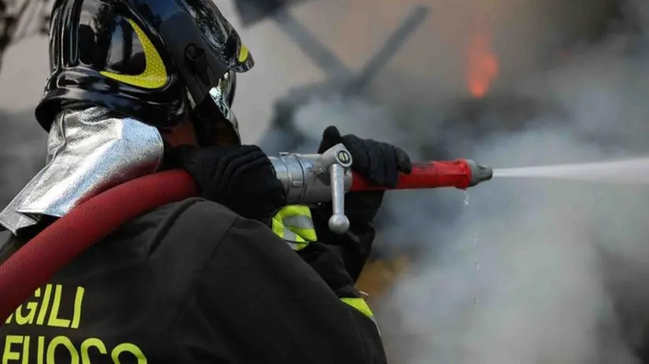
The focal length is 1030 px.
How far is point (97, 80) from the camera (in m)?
1.265
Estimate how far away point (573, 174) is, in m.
1.787
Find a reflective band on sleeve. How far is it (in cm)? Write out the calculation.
Location: (295, 226)
Opposite edges: (280, 210), (309, 241)
Size in pixels = sqrt((309 - 280)**2 + (241 - 210)**2) = 42 px
True size ~ 6.0 cm
Depth = focal length * true size / size in pixels = 1030 * 6.0 / 42 = 147.1 cm
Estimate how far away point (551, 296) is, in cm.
178.3
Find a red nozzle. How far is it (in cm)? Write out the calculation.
Location: (434, 176)
Opposite edges: (351, 184), (491, 170)
Size in pixels = sqrt((491 - 351)**2 + (184 - 170)**2) = 141 px
True size ~ 21.7 cm
Depth = focal length * true size / size in pixels = 1030 * 21.7 / 141 = 158.5 cm
